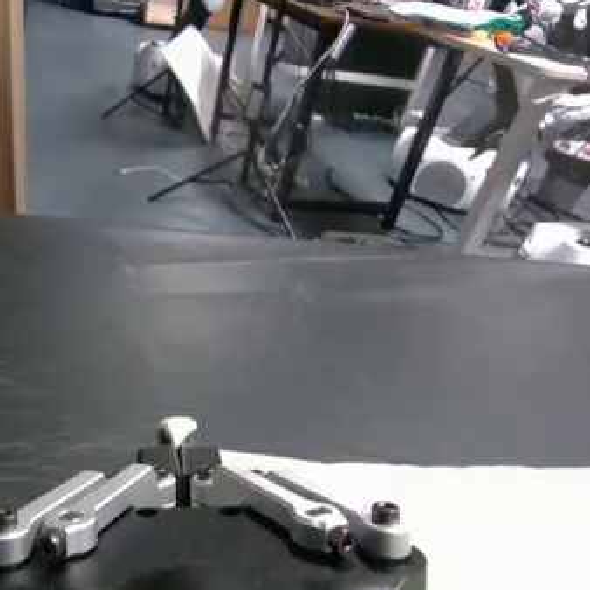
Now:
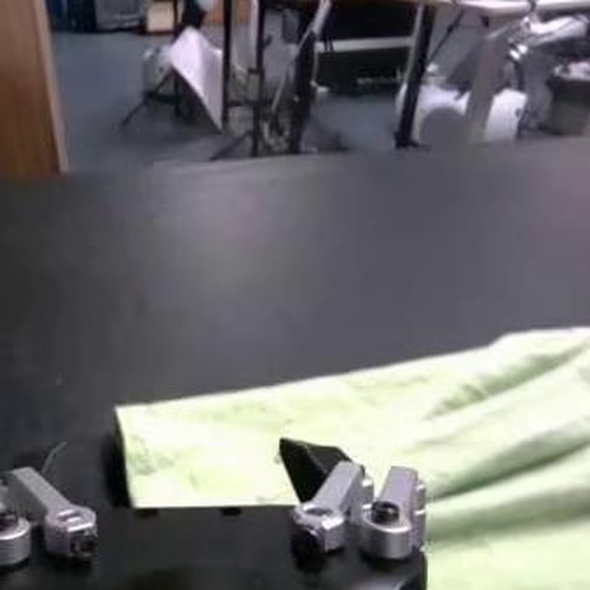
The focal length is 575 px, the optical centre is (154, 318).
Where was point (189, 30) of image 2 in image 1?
[190, 30]
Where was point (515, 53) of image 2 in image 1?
[542, 124]
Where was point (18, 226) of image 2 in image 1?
out of view
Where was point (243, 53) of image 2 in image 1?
[243, 65]
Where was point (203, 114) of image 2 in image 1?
[193, 121]
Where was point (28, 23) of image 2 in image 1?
out of view
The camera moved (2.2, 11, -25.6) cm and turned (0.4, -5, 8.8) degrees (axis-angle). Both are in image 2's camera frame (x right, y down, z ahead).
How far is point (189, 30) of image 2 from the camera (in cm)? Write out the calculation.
Same point in image 1: (190, 30)
Lens distortion: small
Corrected for the turn = (190, 30) rotated by (-0.4, 5, -8.8) degrees = (196, 27)
Disparity in x = 196 - 189 = 7 px, too small to triangulate
Depth by eye: about 329.6 cm
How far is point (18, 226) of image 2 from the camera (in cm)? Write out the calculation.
Same point in image 1: out of view, so can't triangulate
Depth by eye: about 54.3 cm
